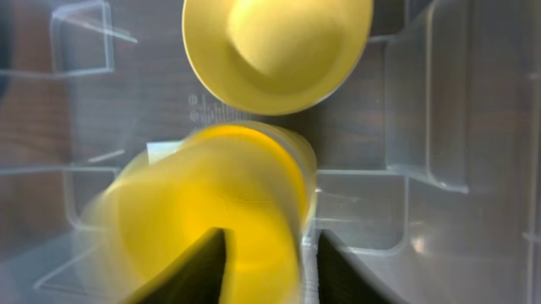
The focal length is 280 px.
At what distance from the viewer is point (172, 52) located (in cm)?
26.1

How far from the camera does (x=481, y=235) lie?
20.6 centimetres

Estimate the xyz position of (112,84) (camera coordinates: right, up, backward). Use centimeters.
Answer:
(-16.2, 7.0, -28.4)

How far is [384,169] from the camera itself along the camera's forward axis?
8.68 inches

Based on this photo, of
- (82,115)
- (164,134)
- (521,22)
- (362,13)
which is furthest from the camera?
(82,115)

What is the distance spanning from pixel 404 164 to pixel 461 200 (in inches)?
1.92

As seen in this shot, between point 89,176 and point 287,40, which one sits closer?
point 287,40

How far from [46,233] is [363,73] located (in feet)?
1.32

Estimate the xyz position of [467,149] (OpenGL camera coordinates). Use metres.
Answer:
(0.149, 0.001, -0.204)

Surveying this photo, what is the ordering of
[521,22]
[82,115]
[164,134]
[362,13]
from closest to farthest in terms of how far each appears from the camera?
[362,13] → [521,22] → [164,134] → [82,115]

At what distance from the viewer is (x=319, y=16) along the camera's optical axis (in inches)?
7.86

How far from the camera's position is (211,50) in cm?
19.7

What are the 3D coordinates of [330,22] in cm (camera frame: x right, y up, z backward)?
(4.5, 9.3, -19.8)

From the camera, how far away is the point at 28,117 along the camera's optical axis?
0.33 meters

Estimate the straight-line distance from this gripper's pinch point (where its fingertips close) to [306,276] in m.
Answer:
0.17

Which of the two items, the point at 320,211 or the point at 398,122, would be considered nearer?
the point at 398,122

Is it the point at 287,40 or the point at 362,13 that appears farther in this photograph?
the point at 287,40

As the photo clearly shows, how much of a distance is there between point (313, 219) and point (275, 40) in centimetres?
15.2

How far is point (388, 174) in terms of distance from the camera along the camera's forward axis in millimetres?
220

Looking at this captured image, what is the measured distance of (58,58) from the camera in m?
0.30

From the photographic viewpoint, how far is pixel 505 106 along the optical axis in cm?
19.4

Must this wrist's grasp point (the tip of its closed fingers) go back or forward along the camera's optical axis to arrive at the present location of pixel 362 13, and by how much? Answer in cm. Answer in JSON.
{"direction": "forward", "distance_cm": 6.0}

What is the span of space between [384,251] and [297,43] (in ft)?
0.60

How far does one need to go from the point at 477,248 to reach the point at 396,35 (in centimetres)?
17.5

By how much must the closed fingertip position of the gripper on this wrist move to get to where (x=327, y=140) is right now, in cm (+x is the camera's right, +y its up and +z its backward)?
(5.0, 4.3, -13.6)

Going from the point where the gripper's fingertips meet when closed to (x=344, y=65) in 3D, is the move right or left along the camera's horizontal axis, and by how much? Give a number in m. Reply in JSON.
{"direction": "right", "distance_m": 0.048}

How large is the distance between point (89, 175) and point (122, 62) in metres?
0.13
